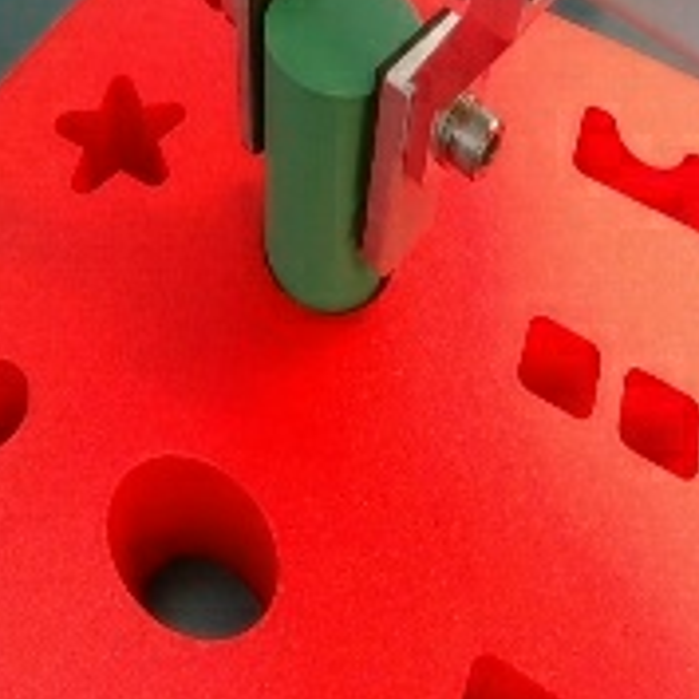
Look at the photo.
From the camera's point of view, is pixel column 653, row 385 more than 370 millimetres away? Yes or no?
no
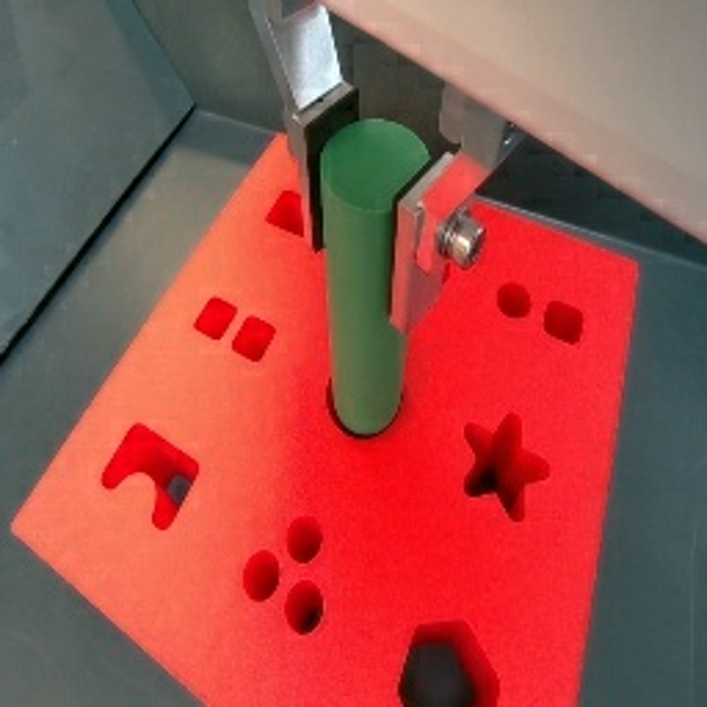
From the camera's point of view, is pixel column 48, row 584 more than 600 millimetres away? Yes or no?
no
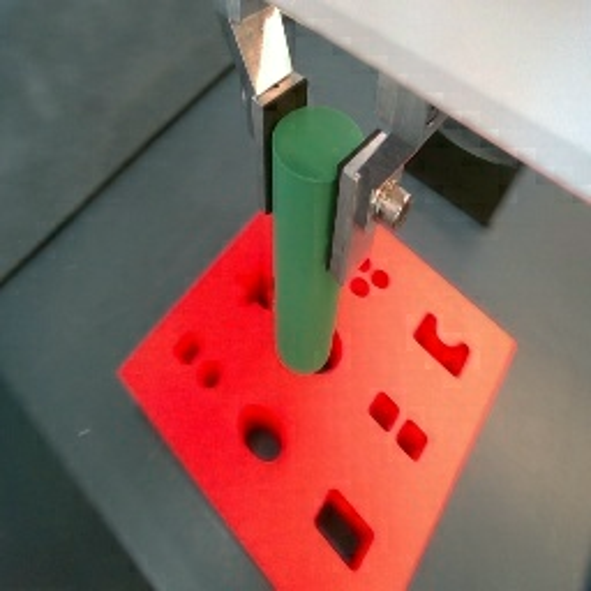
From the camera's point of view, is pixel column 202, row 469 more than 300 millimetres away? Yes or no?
no
